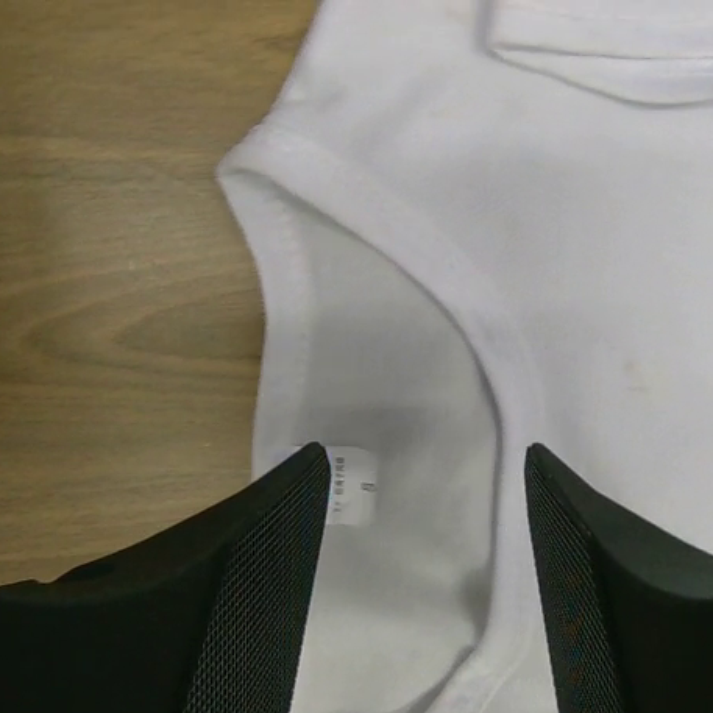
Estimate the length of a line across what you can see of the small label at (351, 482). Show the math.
Actual size ≈ 2.7 cm
Edge pixels: (351, 446), (351, 526)
Apparent size = 526 - 446 = 80 px
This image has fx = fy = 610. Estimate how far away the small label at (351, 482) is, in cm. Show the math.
Distance = focal length × actual size / apparent size = 610 × 2.7 / 80 = 20.6 cm
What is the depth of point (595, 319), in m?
0.193
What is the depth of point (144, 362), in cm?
17.3
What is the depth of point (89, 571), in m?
0.075
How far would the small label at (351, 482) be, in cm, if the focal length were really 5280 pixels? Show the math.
Distance = focal length × actual size / apparent size = 5280 × 2.7 / 80 = 178.2 cm
